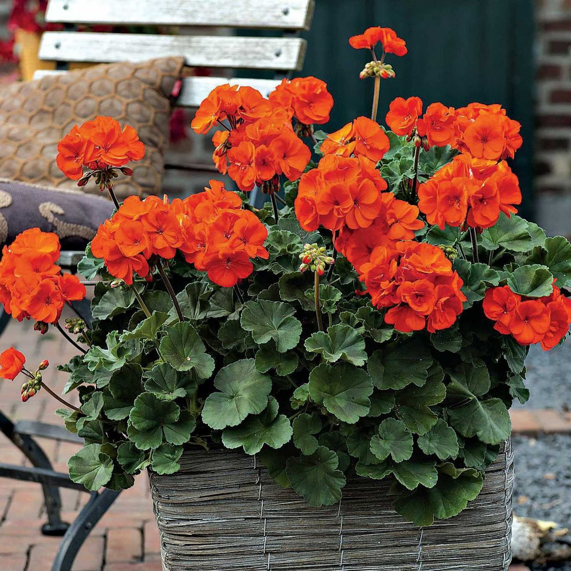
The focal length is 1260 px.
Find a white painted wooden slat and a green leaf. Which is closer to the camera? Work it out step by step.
White painted wooden slat: pixel (176, 45), depth ≈ 239.7 cm
Green leaf: pixel (440, 497), depth ≈ 138.3 cm
Comparison: 138.3 < 239.7
Closer to the camera: green leaf
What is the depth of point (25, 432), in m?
2.016
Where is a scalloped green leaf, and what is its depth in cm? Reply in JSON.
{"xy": [259, 431], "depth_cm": 136.0}
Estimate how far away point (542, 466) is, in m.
2.423
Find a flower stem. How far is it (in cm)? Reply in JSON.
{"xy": [318, 303], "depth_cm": 135.2}
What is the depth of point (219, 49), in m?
2.354
